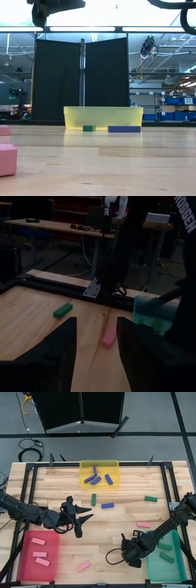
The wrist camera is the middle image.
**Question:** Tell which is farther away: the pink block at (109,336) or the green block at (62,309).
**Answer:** That's the green block.

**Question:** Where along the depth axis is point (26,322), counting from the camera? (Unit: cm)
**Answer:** Its depth is about 49.6 cm.

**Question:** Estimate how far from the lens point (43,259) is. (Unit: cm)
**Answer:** 329.6 cm, roughly.

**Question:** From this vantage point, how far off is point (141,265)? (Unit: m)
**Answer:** Roughly 3.458 m.

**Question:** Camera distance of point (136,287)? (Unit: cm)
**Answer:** Roughly 264.4 cm from the viewpoint.

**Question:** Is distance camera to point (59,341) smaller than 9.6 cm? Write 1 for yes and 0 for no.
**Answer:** 1

